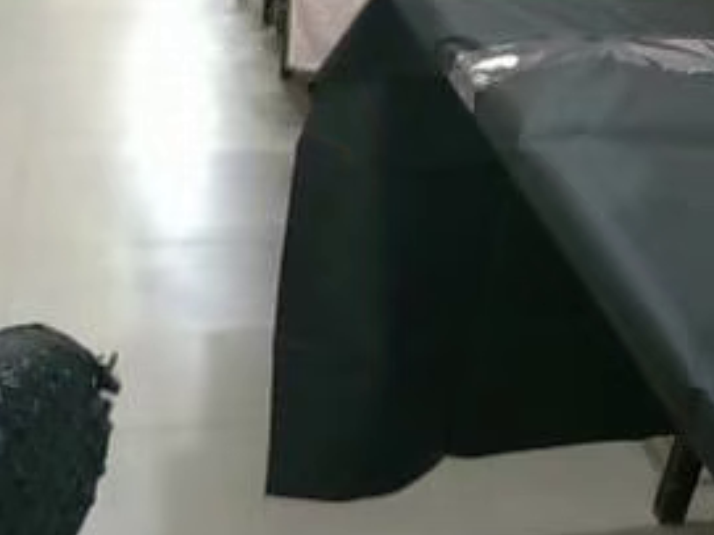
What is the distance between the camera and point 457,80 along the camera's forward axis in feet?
2.13

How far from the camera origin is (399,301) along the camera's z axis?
94.2 cm

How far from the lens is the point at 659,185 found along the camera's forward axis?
49.2 centimetres

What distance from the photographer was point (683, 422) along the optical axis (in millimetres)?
349

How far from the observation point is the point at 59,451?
0.305 ft

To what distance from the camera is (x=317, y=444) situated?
104.1cm

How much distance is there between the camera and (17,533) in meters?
0.08

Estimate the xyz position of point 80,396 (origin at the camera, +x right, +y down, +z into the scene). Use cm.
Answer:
(-2.5, 1.2, 9.8)

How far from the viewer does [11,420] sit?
0.08m

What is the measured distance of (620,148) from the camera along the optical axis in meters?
0.53
